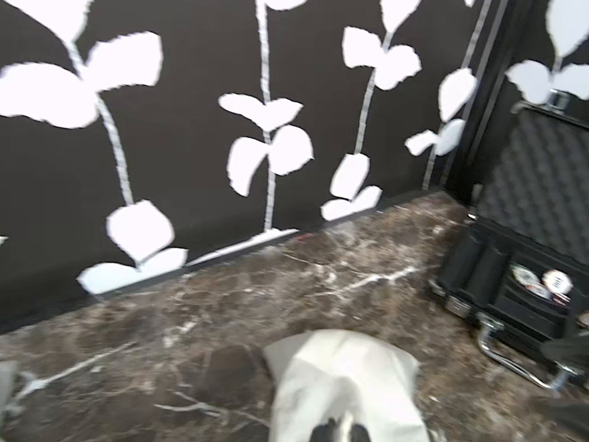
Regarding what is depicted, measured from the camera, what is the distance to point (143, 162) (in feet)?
1.66

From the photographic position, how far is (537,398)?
1.468 ft

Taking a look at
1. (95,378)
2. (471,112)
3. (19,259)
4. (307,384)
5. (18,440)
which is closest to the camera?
(307,384)

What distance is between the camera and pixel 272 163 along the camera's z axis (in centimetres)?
60.3

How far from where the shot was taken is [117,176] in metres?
0.50

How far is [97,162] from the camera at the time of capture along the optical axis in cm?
47.9

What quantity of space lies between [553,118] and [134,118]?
0.60 metres

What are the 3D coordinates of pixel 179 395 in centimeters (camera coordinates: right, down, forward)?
(-12.7, 18.6, 44.3)

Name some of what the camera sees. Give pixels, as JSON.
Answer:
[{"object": "bag", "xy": [353, 396]}]

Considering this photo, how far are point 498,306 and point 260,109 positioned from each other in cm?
45.4

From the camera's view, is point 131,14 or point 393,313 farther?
point 393,313

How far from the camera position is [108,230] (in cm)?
53.2

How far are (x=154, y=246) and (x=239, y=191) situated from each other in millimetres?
143

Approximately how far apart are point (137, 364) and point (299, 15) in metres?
0.45

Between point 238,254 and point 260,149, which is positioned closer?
point 260,149

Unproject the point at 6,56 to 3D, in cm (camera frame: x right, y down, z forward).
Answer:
(-26.3, -14.2, 38.8)

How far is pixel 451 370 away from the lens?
47.5 centimetres

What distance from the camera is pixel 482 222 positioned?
2.188ft
